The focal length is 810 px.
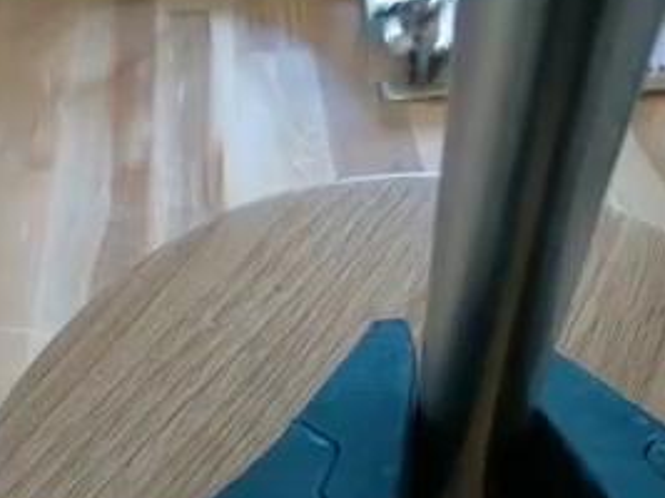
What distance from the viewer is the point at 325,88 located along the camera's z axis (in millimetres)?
431

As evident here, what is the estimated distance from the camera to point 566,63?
0.058m

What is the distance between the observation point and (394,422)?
0.074 meters

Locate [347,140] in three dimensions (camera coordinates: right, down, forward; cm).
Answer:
(0.8, -5.5, 40.6)

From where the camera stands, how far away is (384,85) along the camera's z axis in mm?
432

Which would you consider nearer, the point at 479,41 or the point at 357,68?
the point at 479,41

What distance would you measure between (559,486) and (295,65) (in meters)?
0.395

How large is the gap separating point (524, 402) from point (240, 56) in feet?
1.294

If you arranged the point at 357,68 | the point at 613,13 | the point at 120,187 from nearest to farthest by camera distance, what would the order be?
1. the point at 613,13
2. the point at 120,187
3. the point at 357,68

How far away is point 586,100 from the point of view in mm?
60

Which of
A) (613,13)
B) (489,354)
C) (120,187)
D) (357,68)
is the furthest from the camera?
(357,68)

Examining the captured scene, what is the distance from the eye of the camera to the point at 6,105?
410mm

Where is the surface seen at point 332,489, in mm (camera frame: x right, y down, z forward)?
(0, 19, 63)

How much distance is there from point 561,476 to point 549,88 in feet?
0.107

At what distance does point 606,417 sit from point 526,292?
14mm

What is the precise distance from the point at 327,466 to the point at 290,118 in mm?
359

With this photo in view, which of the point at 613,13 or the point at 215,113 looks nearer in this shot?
the point at 613,13

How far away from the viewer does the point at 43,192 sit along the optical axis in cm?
37.2

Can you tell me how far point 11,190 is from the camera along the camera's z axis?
372mm

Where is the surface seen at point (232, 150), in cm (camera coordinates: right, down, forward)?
(-4.9, -4.9, 39.7)

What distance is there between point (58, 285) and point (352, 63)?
20.3cm

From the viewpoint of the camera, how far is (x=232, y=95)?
0.424m

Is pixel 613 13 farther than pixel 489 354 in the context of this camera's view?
No
